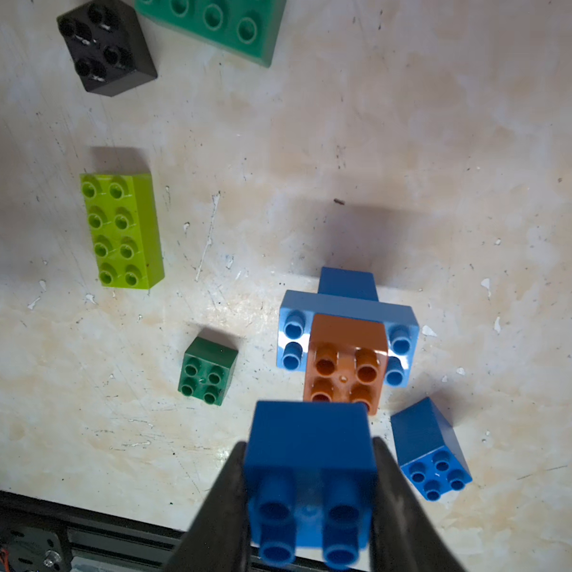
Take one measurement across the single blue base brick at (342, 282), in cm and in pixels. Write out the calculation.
Actual size: about 3.2 cm
Endpoints: (320, 279), (375, 287)
Size in the image = sqrt((375 - 320)^2 + (287 - 279)^2) = 56 px
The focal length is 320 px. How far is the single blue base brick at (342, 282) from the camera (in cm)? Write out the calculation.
Distance = focal length * actual size / size in the image = 320 * 3.2 / 56 = 18.3 cm
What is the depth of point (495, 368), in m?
0.208
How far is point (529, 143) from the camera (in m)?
0.165
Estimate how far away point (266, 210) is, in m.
0.192
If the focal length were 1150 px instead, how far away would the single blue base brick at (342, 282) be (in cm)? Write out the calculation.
Distance = focal length * actual size / size in the image = 1150 * 3.2 / 56 = 65.7 cm
